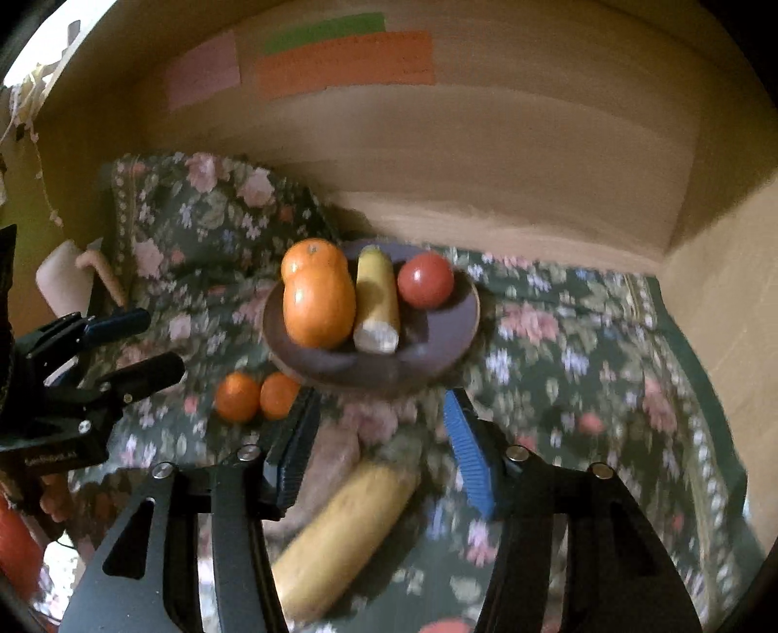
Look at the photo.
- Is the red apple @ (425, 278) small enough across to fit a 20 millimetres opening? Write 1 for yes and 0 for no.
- 0
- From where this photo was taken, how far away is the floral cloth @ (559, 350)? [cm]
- Looks like 23.3 centimetres.
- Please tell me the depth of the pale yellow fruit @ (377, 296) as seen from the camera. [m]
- I'd say 0.238 metres.
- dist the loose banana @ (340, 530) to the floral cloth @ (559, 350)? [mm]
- They're about 224 millimetres apart.
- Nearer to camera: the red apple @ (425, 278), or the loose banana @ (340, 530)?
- The loose banana is closer.
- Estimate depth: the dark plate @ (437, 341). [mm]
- Roughly 241 millimetres from the viewpoint.
